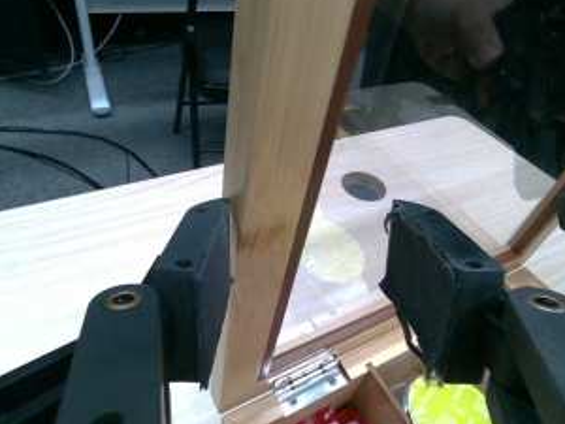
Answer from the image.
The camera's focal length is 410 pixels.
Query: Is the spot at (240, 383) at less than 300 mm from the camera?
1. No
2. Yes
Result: 2
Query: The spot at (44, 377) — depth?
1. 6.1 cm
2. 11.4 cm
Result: 1
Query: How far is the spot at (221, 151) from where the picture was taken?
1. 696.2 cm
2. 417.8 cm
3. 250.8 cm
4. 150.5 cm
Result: 4
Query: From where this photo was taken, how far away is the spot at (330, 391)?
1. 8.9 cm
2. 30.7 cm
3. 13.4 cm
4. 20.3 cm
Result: 4
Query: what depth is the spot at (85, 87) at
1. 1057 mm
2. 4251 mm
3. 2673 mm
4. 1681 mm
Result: 4
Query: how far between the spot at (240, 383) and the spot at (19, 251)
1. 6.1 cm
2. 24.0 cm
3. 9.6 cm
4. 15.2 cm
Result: 2
